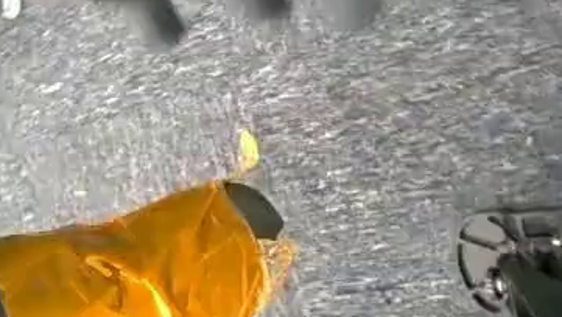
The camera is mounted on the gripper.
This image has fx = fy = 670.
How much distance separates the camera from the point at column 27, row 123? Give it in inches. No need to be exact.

41 inches

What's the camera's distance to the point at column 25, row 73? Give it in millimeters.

1026 millimeters

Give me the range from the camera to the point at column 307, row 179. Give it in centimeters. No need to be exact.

75 centimeters

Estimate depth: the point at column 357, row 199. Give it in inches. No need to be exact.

28 inches

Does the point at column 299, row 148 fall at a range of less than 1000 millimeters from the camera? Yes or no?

yes

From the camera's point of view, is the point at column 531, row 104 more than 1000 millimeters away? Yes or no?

no

